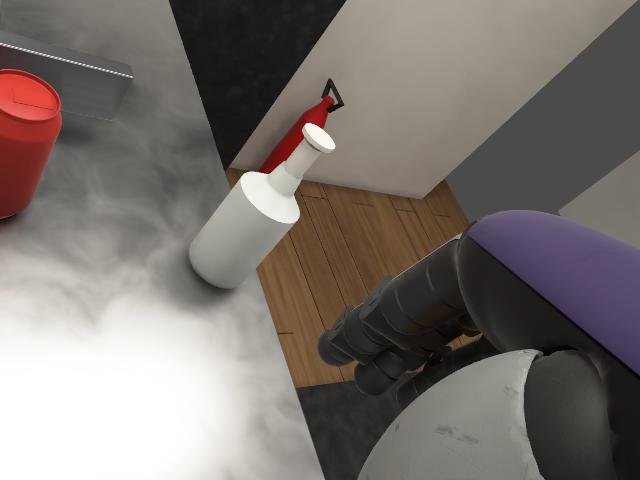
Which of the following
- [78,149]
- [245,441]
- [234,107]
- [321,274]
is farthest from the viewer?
[321,274]

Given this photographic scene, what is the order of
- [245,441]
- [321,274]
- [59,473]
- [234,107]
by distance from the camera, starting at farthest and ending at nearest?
1. [321,274]
2. [234,107]
3. [245,441]
4. [59,473]

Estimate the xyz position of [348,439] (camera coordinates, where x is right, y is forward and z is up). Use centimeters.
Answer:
(7.9, 157.3, -55.4)

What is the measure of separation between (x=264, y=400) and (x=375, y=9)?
4.622 feet

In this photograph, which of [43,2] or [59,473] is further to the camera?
[43,2]

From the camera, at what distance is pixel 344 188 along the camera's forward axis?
2342 millimetres

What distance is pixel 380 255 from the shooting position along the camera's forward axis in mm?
2209

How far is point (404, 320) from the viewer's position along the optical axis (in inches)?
10.22

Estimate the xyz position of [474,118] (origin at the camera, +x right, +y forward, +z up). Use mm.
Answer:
(613, 2249, 482)

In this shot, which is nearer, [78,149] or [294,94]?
[78,149]

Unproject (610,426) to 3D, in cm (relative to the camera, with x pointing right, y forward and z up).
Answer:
(5.5, 10.7, -3.5)

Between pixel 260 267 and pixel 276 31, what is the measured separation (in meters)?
0.726

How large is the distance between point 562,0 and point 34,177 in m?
1.901

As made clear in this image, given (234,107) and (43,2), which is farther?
(234,107)

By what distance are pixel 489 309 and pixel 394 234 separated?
2.200 m

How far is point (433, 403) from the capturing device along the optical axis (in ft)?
0.438

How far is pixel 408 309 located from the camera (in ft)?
0.830

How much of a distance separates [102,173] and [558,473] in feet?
1.602

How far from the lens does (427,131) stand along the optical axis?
221.5 cm

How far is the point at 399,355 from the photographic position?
13.20 inches

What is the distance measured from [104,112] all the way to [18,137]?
153 mm

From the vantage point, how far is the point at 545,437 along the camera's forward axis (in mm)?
115

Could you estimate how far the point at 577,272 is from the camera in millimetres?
139
